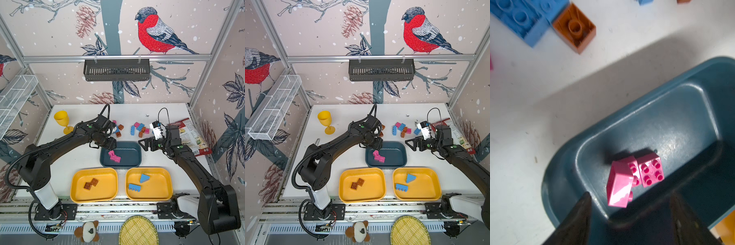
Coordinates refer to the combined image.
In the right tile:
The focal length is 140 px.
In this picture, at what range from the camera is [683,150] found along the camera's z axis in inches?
7.95

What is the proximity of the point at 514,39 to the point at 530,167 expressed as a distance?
0.14m

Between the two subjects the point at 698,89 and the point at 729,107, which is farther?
the point at 698,89

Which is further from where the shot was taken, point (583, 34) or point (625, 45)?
point (625, 45)

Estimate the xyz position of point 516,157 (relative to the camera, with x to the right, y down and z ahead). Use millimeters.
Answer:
(-112, 38, 183)

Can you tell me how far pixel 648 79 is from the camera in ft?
0.61

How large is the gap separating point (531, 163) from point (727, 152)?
28.0 cm

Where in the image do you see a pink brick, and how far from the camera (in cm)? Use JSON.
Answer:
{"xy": [619, 188], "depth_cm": 13.8}

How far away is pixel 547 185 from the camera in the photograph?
12.2 cm

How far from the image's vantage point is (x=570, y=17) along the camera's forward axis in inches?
6.01

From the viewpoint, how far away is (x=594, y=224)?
0.572 feet

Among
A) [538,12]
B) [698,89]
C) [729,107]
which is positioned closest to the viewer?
[538,12]

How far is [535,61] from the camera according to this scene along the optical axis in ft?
0.57

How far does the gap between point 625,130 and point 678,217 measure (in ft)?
0.40

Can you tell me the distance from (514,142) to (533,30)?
4.67 inches

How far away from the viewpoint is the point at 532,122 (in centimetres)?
18.0

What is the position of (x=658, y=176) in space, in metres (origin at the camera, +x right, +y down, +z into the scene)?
(0.063, 0.068, 0.180)

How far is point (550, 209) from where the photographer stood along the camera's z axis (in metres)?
0.12
